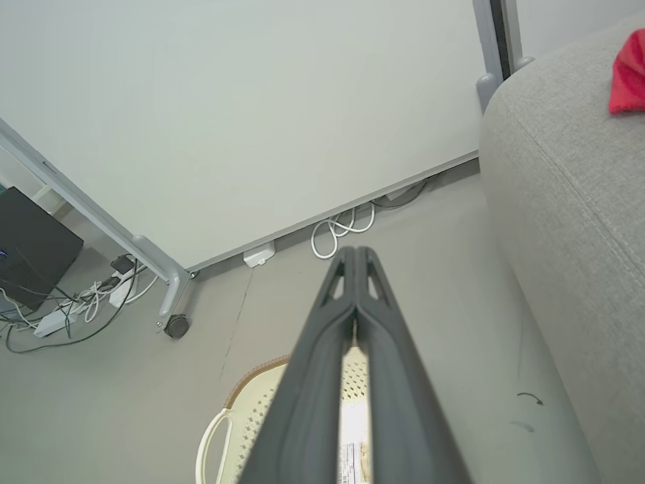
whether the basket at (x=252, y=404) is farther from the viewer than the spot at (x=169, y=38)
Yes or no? no
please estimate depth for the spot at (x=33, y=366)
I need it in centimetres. Its depth is about 127.4 centimetres.
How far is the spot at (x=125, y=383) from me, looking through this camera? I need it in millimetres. The camera is 927 millimetres from the spot at (x=125, y=383).
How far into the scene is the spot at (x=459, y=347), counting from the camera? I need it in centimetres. I'd say 53.2 centimetres.
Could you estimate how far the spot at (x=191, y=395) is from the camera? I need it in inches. About 30.4 inches.
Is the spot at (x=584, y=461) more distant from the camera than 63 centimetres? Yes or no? no
